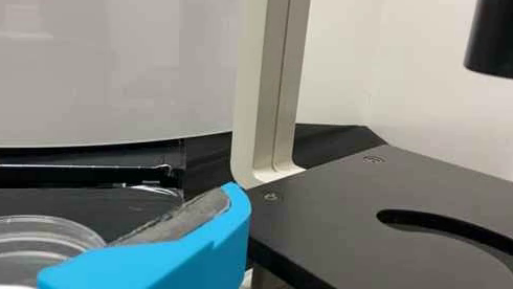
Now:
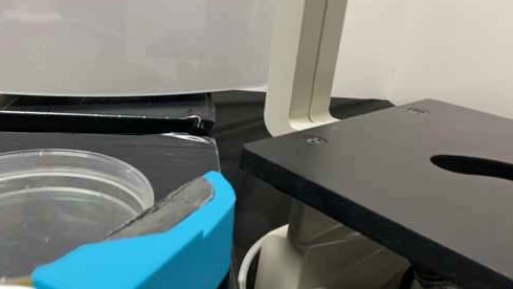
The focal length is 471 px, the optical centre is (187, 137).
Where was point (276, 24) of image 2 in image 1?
[237, 83]
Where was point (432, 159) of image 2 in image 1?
[379, 215]
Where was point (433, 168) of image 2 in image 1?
[378, 224]
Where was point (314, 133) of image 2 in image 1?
[273, 188]
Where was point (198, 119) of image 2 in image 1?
[169, 168]
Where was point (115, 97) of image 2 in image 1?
[91, 146]
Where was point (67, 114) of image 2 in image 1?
[42, 166]
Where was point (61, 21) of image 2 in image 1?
[35, 77]
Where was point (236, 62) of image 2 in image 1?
[206, 109]
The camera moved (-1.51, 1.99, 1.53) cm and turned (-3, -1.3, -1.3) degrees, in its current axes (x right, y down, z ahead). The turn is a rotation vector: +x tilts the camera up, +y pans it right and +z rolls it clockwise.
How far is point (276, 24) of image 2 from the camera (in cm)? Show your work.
Same point in image 1: (237, 83)
Lens distortion: small
With the camera's turn undone = (237, 83) rotated by (3, 1.3, 1.3) degrees = (250, 59)
Parallax in y = 59 - 24 = 35 px
Pixels from centre = 59 - 137 = -78 px
Depth = (focal length * move down - pixels from centre * move ahead) / parallax = (471 * 1.99 - (-78) * 1.53) / 35 = (937.29 - (-119.34)) / 35 = 1056.63 / 35 = 30.2 cm
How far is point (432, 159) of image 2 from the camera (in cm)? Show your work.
Same point in image 1: (379, 215)
Lens distortion: small
With the camera's turn undone = (379, 215) rotated by (3, 1.3, 1.3) degrees = (389, 195)
Parallax in x = 389 - 432 = -43 px
Pixels from centre = 389 - 187 = 202 px
Depth = (focal length * move right - pixels from centre * move ahead) / parallax = (471 * (-1.51) - 202 * 1.53) / (-43) = (-711.21 - 309.06) / (-43) = -1020.27 / (-43) = 23.7 cm
